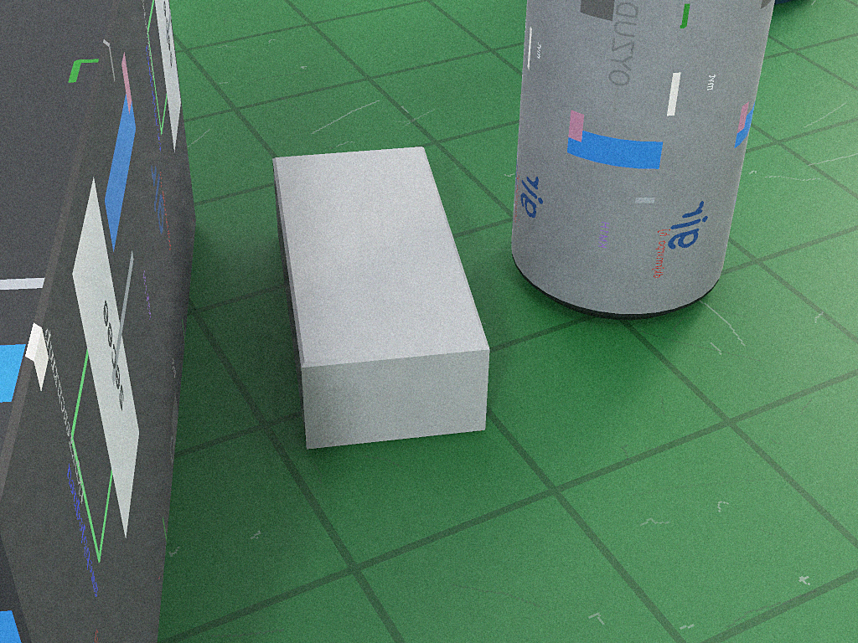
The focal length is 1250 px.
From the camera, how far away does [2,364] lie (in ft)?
0.454

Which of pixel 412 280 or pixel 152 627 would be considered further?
pixel 412 280

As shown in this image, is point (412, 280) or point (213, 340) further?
point (213, 340)

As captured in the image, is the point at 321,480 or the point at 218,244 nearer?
the point at 321,480

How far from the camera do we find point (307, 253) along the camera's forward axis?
0.917 feet

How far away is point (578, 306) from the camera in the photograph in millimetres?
297

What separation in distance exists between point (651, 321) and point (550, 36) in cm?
7.6

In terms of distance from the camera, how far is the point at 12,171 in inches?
6.71

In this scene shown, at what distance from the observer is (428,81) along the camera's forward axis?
397 millimetres

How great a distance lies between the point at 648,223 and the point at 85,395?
0.149 metres

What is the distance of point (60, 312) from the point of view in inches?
6.13

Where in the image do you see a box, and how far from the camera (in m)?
[377, 300], 0.266 m

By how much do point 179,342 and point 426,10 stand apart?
0.203 metres

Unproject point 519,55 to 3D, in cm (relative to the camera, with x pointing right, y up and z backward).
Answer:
(3.0, 8.8, -41.2)

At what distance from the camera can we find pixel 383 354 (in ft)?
0.827

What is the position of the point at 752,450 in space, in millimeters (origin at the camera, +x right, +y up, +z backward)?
(69, -27, -266)

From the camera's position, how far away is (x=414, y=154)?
31.4 cm

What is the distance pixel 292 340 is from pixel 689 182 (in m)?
0.096
